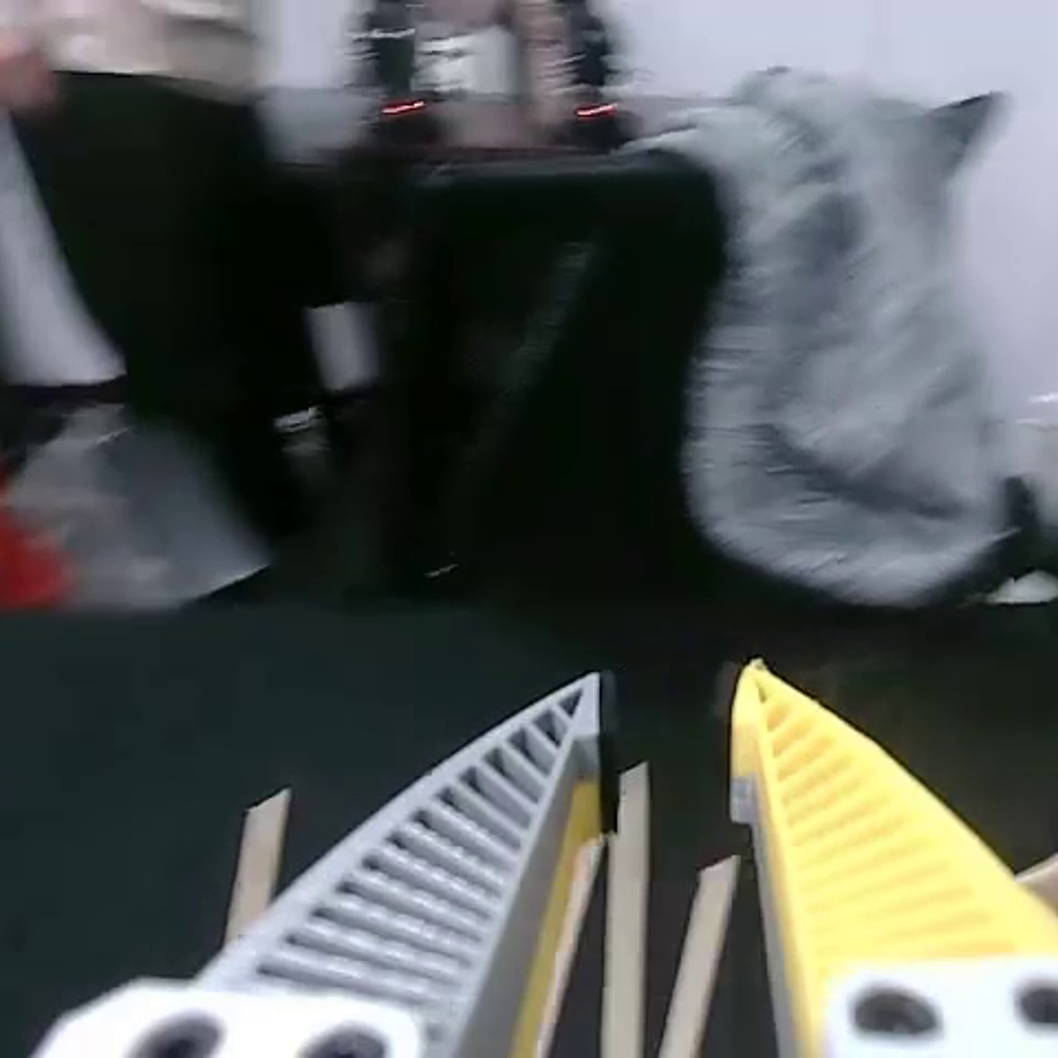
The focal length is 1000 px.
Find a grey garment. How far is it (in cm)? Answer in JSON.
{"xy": [840, 468], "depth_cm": 53.0}
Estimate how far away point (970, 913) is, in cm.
8.5
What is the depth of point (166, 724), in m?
0.460
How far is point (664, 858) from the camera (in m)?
0.406
